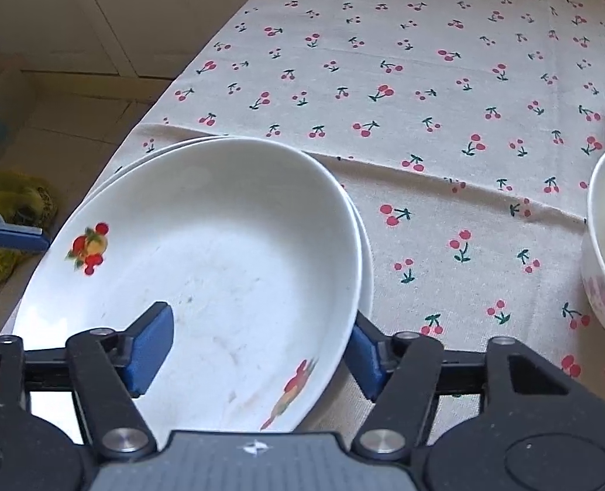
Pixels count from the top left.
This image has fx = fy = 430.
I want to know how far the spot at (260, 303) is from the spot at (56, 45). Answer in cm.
135.5 cm
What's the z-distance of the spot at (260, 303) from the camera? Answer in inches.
6.6 in
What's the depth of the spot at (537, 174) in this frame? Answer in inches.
9.2 in
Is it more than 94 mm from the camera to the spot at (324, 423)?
Yep
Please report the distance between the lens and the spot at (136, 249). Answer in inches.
8.0 in
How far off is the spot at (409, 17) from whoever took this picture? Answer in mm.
325 mm
